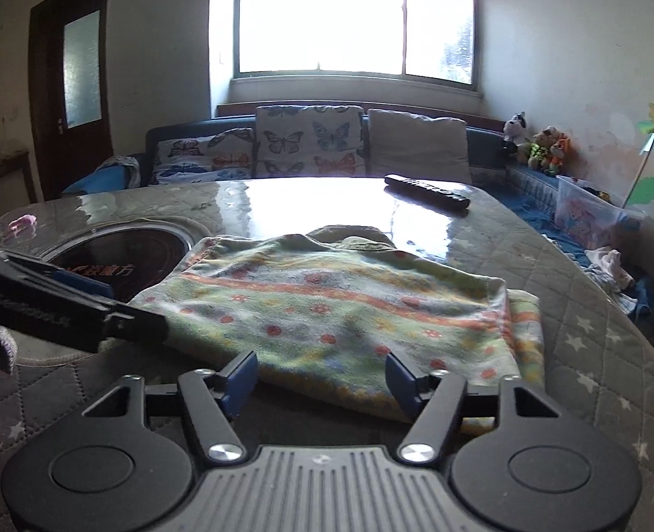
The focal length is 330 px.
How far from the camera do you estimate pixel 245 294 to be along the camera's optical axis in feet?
0.807

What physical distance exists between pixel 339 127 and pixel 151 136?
117.9 centimetres

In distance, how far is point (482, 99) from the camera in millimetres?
2333

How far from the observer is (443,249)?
0.362 m

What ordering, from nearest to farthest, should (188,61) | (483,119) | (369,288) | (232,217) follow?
(369,288), (232,217), (188,61), (483,119)

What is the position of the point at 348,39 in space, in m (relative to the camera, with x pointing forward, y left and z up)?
(2.239, -0.182, 1.880)

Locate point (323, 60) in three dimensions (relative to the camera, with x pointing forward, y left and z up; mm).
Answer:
(2331, 26, 1704)

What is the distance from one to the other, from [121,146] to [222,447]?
243.3 cm

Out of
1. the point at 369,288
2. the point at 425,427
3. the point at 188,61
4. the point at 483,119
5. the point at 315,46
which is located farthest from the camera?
the point at 315,46

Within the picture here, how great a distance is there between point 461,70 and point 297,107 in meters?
1.729

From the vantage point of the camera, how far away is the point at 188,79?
171.1 centimetres

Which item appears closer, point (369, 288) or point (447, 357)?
point (447, 357)

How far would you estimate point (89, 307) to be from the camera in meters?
0.111

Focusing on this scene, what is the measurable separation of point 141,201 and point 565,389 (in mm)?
649

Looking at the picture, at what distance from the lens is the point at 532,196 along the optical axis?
1.545m

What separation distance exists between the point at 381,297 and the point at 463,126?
186.1 cm

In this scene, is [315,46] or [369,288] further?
[315,46]

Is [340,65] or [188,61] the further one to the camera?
[340,65]

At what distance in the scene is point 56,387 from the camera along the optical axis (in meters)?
0.167

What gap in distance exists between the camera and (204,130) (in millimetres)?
1754

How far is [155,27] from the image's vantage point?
1483 millimetres

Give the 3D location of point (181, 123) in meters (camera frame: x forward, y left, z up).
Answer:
(1.836, 0.934, 0.930)

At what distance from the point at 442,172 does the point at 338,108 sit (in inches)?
26.72
